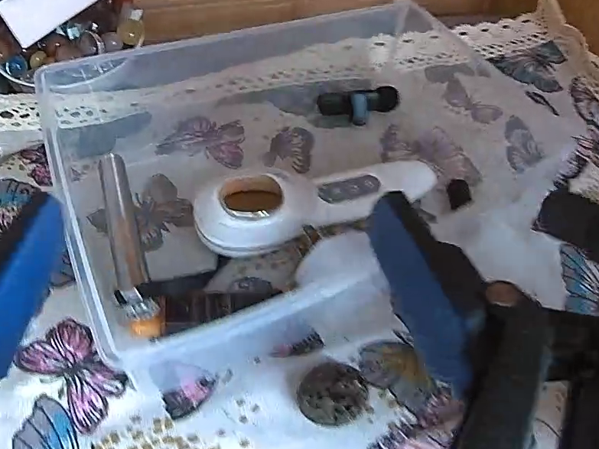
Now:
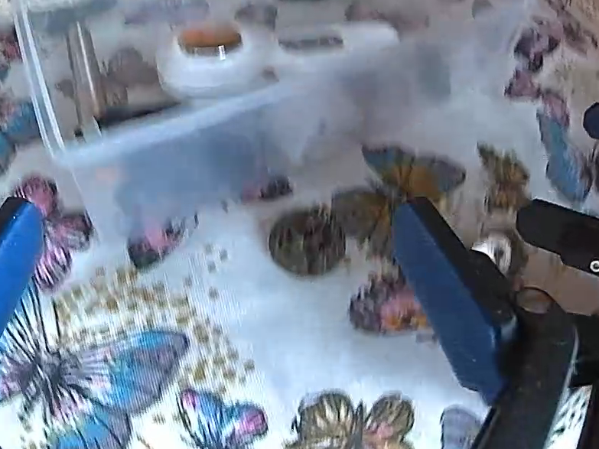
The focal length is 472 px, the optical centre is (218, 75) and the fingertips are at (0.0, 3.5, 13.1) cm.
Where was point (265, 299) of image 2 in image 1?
[291, 447]
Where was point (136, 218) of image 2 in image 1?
[171, 370]
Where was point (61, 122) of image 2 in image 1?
[95, 266]
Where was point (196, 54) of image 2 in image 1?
[237, 214]
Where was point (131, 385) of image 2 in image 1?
out of view
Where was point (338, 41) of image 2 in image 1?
[376, 184]
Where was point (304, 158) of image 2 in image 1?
[335, 311]
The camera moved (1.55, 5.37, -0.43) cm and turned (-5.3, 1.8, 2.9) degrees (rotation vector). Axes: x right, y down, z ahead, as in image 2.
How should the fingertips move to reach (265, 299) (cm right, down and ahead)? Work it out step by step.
Same point in image 1: (291, 447)
Lens distortion: too large to triangulate
Depth by eye: about 17.3 cm
Right of the camera: about 1.9 cm
Down from the camera: about 9.0 cm
From the fingertips = (right, down, depth) - fingertips = (1.9, 9.0, 17.3) - (0.0, 3.5, 13.1) = (1.9, 5.5, 4.2) cm
If I closed now, would that point be between the fingertips? no
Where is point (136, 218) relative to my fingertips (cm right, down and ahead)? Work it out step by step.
Same point in image 1: (171, 370)
Lens distortion: too large to triangulate
Depth by eye: about 18.4 cm
Right of the camera: about -3.3 cm
Down from the camera: about 5.8 cm
From the fingertips = (right, down, depth) - fingertips = (-3.3, 5.8, 18.4) - (0.0, 3.5, 13.1) = (-3.3, 2.3, 5.3) cm
If I closed now, would that point be between the fingertips? no
